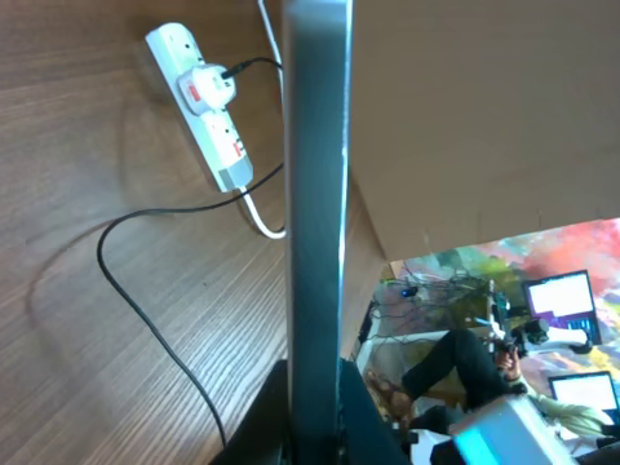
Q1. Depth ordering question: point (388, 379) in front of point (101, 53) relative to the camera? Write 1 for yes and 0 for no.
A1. 0

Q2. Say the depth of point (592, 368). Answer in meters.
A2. 2.448

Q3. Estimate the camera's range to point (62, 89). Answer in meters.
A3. 0.379

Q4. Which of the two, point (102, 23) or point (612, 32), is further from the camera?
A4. point (612, 32)

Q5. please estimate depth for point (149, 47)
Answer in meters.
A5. 0.480

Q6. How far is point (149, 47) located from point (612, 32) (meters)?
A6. 0.676

